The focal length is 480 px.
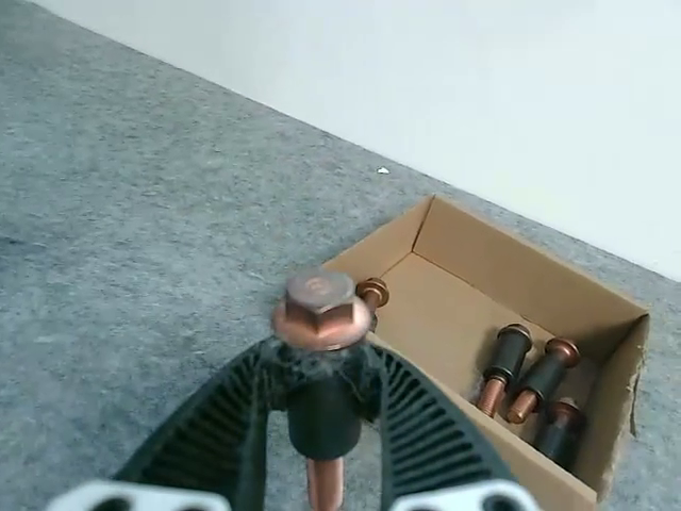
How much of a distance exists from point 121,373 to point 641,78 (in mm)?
409

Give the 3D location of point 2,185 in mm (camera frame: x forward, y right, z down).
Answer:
(320, -234, -47)

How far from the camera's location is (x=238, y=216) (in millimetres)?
353

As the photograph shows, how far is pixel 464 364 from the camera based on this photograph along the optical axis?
0.285 metres

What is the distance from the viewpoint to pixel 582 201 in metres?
0.434

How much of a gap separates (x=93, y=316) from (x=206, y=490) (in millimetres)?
209

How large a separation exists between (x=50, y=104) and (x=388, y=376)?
44.4 cm

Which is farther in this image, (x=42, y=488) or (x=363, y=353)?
(x=42, y=488)

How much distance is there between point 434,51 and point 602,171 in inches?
7.06

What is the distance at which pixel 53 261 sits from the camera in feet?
0.913

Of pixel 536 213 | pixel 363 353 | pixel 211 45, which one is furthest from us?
pixel 211 45

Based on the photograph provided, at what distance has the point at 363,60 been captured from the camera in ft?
1.499

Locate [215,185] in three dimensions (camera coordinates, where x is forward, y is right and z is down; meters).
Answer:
(0.377, -0.108, -0.055)

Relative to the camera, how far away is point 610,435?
214 millimetres

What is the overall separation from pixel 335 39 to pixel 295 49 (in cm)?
4.7

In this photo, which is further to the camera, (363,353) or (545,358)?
(545,358)

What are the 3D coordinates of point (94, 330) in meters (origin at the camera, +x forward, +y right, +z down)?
(0.247, -0.133, 0.038)

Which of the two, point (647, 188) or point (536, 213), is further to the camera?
point (536, 213)

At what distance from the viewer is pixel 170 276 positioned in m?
0.290

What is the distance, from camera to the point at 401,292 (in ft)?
1.062

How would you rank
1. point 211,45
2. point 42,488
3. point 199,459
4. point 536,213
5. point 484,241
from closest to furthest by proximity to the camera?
point 199,459
point 42,488
point 484,241
point 536,213
point 211,45

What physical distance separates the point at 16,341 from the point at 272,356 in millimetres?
189

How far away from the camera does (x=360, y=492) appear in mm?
213
